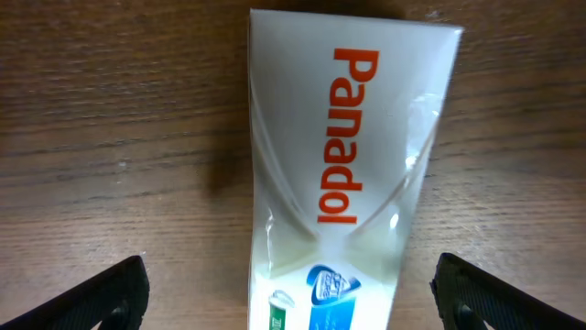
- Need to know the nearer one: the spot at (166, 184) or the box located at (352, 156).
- the box located at (352, 156)
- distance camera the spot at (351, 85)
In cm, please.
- 7.1 centimetres
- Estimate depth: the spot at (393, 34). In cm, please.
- 6.7 centimetres
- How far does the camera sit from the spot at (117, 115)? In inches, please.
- 4.1 inches
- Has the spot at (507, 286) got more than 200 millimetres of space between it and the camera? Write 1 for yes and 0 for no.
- 0
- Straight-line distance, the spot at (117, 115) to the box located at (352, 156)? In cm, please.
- 8.3 centimetres
